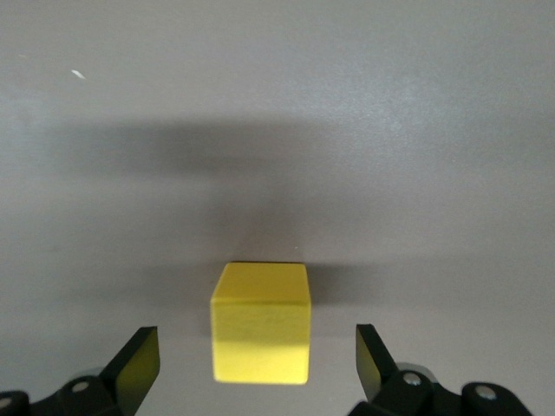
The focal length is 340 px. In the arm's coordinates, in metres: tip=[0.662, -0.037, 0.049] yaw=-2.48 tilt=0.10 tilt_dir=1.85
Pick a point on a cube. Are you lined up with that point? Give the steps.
Cube: pixel (260, 322)
Where the gripper would land: (258, 326)
Gap right in the image: about 0.000 m
Gap up in the image: about 0.002 m
Image right, in the arm's axes = (cos(yaw), sin(yaw)) = (cos(-2.48), sin(-2.48)) = (-0.789, -0.614)
Image up, in the arm's axes = (-sin(yaw), cos(yaw)) = (0.614, -0.789)
Move = gap right * image right + gap up * image up = 0.000 * (-0.789, -0.614) + 0.002 * (0.614, -0.789) = (0.001, -0.002) m
Target = tip + move = (0.662, -0.037) + (0.001, -0.002) = (0.663, -0.039) m
Length of the move = sqrt(0.001^2 + (-0.002)^2) = 0.002 m
Lined up (within 0.02 m)? 0.002 < 0.02, so yes
